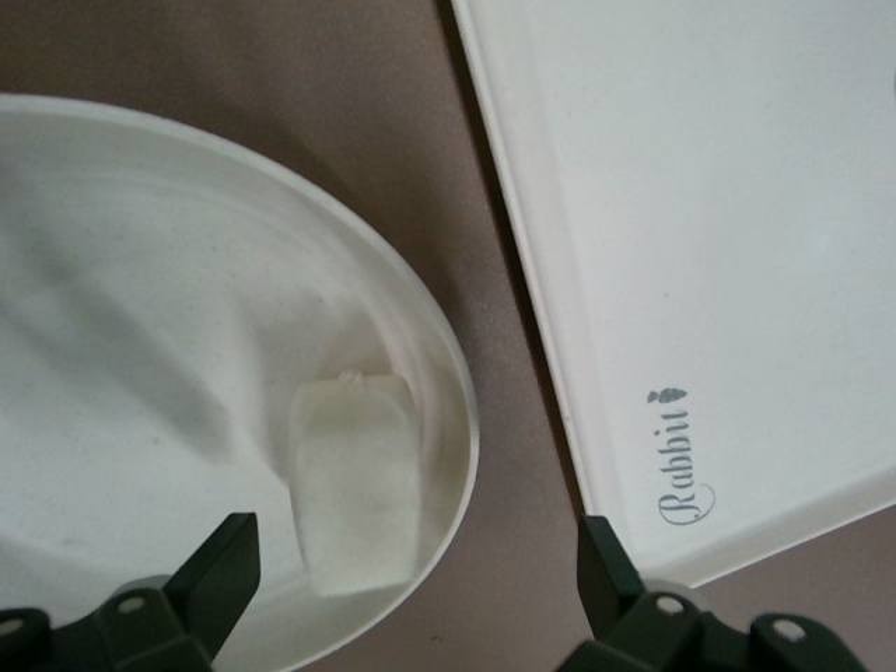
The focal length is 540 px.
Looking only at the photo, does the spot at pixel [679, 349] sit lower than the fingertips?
no
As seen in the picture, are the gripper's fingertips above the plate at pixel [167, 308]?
no
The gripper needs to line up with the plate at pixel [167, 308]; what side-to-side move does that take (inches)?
left: 2.8
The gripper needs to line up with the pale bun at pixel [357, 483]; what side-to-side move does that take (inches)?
left: 0.7
